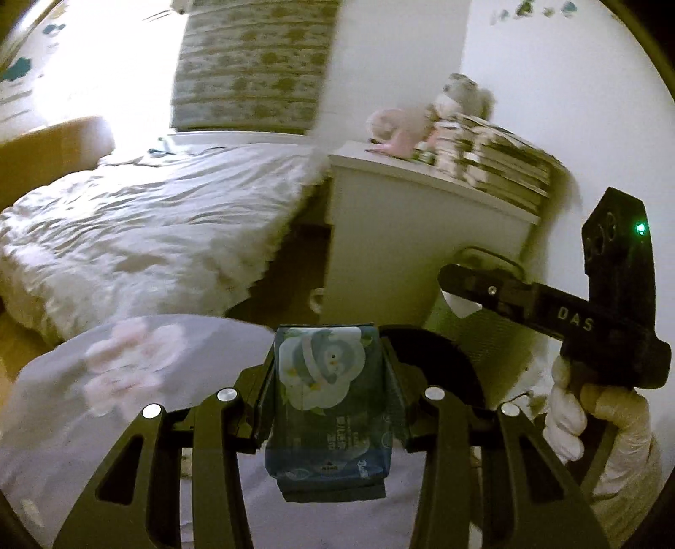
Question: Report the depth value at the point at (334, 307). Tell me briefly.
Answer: 80.2 centimeters from the camera.

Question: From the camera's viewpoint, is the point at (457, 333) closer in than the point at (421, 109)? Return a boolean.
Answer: true

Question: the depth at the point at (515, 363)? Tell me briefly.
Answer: About 59.7 centimeters.

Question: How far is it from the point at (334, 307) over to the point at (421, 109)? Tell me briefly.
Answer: ~147.1 centimeters

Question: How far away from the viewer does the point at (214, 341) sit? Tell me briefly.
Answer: Estimated at 30.1 centimeters.

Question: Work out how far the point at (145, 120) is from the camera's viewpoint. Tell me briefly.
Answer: Looks like 151.8 centimeters.

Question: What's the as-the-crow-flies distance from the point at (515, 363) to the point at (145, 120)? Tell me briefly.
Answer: Straight line: 291.3 centimeters.

